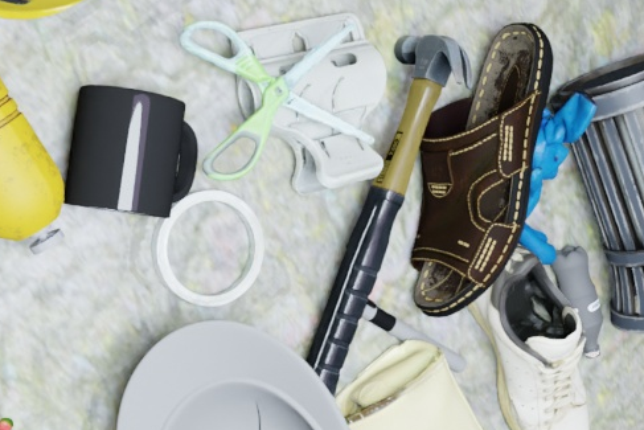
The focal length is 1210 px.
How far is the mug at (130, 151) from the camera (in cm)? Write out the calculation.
Opposite edges: (68, 151), (197, 151)
True span ≈ 9.7 cm
Span in pixels = 197 - 68 = 129 px
Distance = focal length * true span / span in pixels = 1210 * 9.7 / 129 = 91.0 cm
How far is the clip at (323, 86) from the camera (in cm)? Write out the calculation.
Opposite edges: (310, 18), (310, 193)
True span ≈ 14.3 cm
Span in pixels = 193 - 18 = 175 px
Distance = focal length * true span / span in pixels = 1210 * 14.3 / 175 = 98.9 cm
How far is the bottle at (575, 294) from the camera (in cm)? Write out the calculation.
Opposite edges: (564, 245), (594, 356)
True span ≈ 11.0 cm
Span in pixels = sqrt((594 - 564)^2 + (356 - 245)^2) = 115 px
Distance = focal length * true span / span in pixels = 1210 * 11.0 / 115 = 115.7 cm
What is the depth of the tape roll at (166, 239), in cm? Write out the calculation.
Opposite edges: (209, 189), (209, 307)
True span ≈ 9.4 cm
Span in pixels = 307 - 189 = 118 px
Distance = focal length * true span / span in pixels = 1210 * 9.4 / 118 = 96.4 cm
